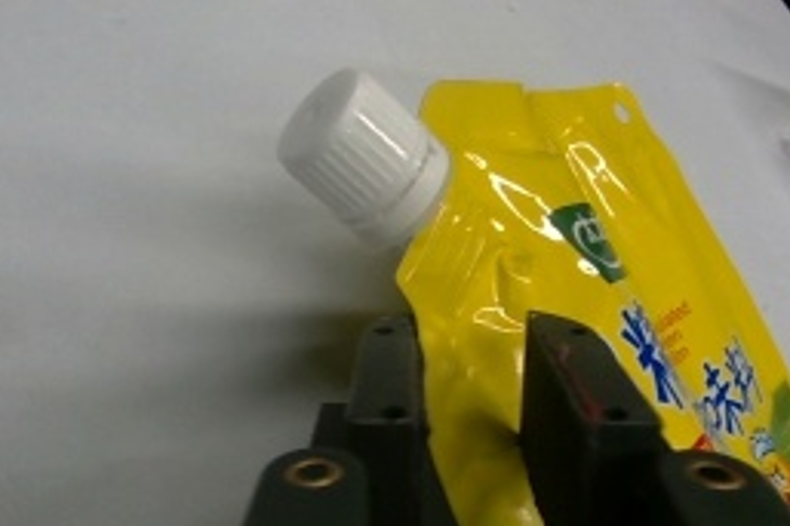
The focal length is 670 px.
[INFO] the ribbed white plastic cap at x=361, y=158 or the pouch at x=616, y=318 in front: The ribbed white plastic cap
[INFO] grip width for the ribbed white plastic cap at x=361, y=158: 1.9 centimeters
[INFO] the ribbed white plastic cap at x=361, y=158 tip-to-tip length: 2.6 centimeters
